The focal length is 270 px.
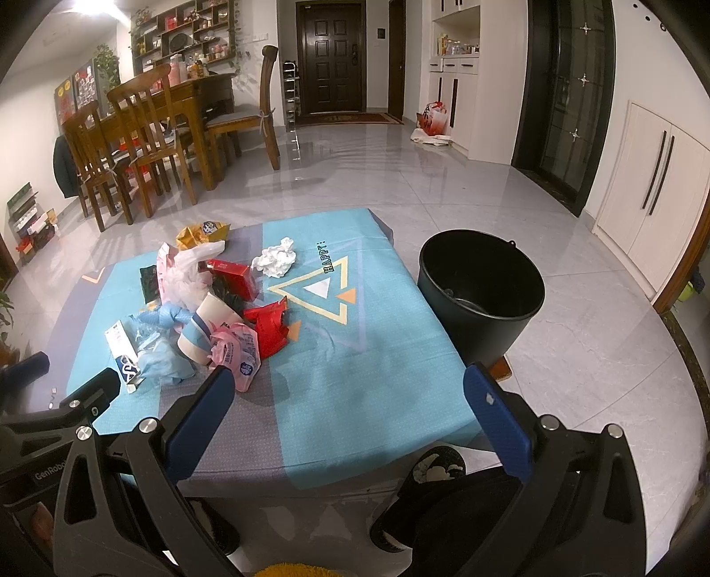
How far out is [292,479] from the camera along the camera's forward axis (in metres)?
0.23

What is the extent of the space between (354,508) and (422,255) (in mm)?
511

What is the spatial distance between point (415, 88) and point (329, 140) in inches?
54.81

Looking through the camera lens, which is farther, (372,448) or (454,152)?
(454,152)

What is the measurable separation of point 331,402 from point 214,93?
7.142 ft

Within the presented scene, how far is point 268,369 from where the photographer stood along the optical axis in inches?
12.67

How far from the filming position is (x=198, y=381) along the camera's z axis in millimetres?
302

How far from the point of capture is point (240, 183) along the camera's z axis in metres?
1.60

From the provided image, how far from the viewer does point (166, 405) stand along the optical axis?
27.0cm

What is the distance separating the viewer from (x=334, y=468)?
24.0 centimetres

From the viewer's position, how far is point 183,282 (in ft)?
0.95

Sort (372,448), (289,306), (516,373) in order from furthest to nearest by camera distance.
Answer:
(516,373) → (289,306) → (372,448)

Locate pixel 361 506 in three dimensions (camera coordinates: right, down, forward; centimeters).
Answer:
(1.5, 44.5, 43.1)

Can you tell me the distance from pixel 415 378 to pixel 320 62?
4638mm

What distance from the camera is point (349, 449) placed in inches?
9.75

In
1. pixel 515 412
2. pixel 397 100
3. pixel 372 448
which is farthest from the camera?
pixel 397 100

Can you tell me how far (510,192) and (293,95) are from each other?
289.7 cm

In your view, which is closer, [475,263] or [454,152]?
[475,263]

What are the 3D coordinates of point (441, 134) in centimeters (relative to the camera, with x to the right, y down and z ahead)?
(85.3, -150.3, 228.1)

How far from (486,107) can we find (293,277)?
2232 mm

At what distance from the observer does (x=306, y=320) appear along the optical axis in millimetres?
377

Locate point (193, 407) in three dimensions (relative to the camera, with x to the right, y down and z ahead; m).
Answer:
(-0.053, 0.039, 0.073)

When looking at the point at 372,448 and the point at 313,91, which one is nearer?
the point at 372,448
